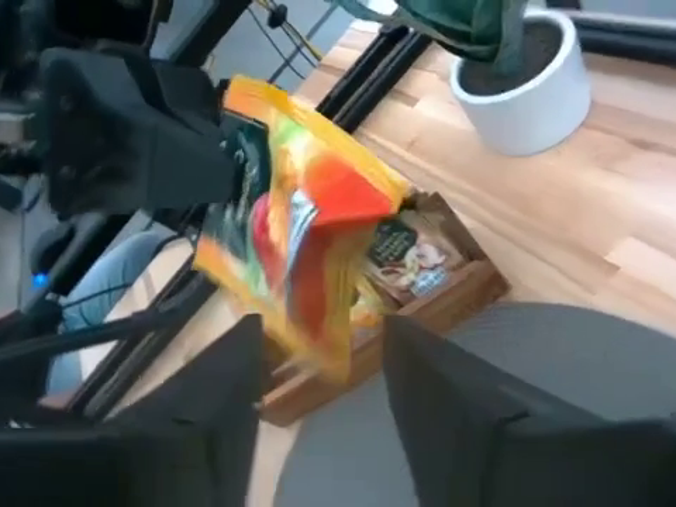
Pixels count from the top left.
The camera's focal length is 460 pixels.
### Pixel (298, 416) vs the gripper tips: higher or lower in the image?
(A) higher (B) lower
B

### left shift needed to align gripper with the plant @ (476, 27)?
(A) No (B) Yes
A

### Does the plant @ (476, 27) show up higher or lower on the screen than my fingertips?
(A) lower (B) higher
B

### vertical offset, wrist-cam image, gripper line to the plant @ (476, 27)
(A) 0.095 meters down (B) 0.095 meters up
B

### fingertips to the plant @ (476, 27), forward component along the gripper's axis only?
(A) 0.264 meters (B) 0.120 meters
A

